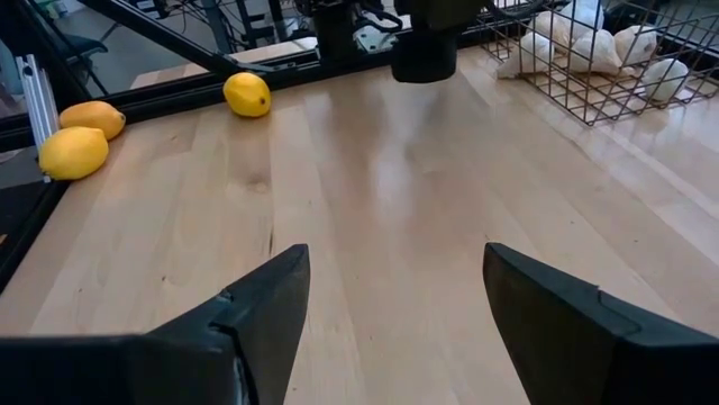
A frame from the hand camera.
The distance from the gripper fingertips to the yellow lemon @ (73, 151) is what (inches)? Round it. Answer in a sentence.
The gap between the jaw tips and the yellow lemon @ (73, 151) is about 17 inches.

